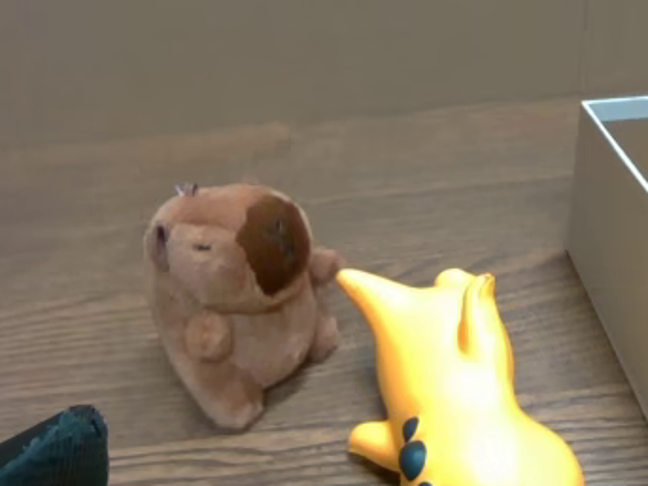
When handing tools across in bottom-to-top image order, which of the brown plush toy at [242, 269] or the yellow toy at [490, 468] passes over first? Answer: the yellow toy
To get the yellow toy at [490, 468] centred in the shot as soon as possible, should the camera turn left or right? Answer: right
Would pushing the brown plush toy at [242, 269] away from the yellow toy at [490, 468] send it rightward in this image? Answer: no
